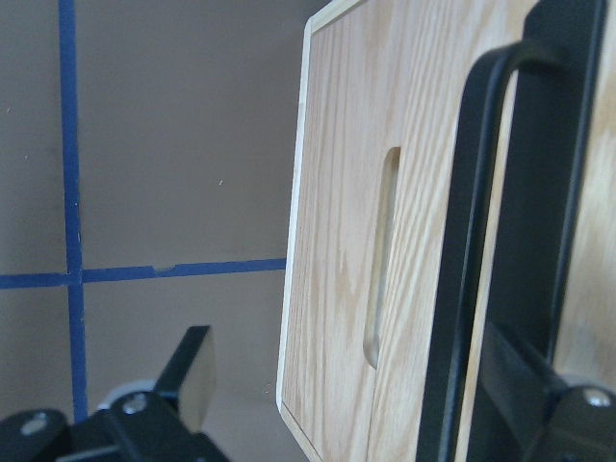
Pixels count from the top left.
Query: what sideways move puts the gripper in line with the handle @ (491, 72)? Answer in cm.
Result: Right: 4 centimetres.
